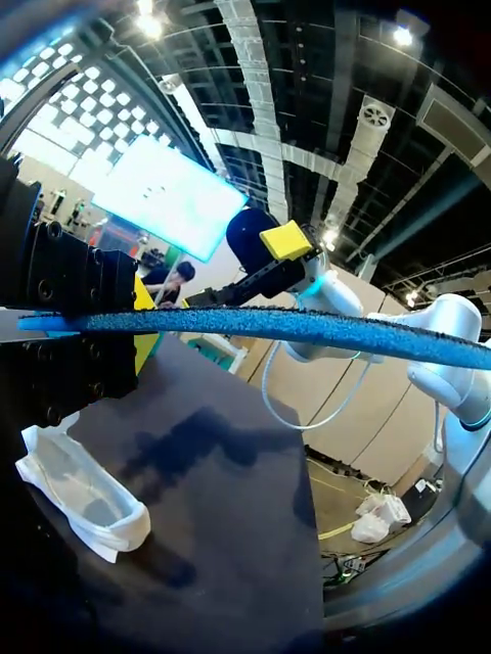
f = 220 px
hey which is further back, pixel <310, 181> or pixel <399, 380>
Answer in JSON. {"result": "pixel <310, 181>"}
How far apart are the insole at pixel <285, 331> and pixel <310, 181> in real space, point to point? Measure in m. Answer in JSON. {"result_m": 6.50}
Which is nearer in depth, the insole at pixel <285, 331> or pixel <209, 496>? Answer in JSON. {"result": "insole at pixel <285, 331>"}
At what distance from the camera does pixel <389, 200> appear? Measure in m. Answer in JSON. {"result_m": 3.69}
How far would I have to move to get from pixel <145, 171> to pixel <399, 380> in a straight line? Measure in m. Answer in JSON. {"result_m": 2.96}
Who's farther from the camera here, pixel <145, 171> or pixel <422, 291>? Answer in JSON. {"result": "pixel <422, 291>"}
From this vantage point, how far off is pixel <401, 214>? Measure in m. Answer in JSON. {"result_m": 3.76}
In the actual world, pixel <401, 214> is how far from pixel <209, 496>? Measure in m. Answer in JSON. {"result_m": 6.19}
